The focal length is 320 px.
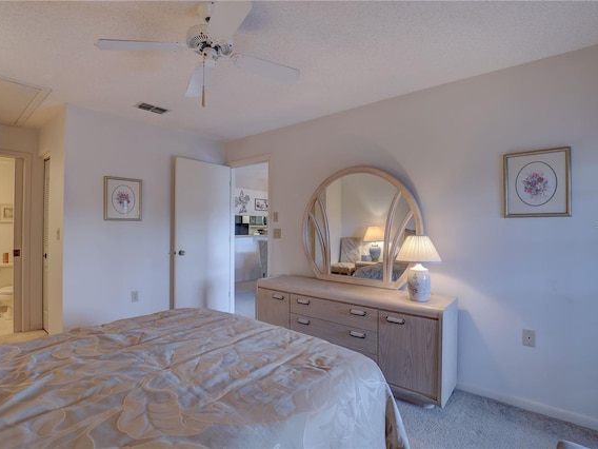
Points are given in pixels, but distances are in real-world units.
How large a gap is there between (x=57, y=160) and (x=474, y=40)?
12.0ft

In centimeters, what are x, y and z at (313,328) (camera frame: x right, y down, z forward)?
(12, 86, 263)

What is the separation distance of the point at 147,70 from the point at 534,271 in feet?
9.88

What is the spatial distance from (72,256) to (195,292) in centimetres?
130

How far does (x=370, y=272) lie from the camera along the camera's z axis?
2.78 meters

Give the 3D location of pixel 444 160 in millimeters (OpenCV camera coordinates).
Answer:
(1140, -499, 2491)

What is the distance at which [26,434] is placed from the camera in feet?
2.75

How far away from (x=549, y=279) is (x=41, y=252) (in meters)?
4.92

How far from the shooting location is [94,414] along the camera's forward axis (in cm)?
93

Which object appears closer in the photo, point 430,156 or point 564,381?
point 564,381

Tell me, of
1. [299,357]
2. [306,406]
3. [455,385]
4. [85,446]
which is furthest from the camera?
[455,385]

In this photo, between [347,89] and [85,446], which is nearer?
[85,446]

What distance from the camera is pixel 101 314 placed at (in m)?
3.08

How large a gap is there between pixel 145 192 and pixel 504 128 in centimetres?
338

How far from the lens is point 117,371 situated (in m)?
1.20

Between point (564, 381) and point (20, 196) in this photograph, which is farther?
point (20, 196)

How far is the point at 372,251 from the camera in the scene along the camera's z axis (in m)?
2.78

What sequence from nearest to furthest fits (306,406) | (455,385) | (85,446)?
(85,446)
(306,406)
(455,385)

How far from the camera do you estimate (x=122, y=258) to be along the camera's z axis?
325 cm

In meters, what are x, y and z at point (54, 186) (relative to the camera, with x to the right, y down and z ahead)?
(-2.46, -0.39, 3.16)

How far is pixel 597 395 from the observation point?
6.33 feet

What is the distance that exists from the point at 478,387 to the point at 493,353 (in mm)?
281

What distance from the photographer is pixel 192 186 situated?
3.74 m
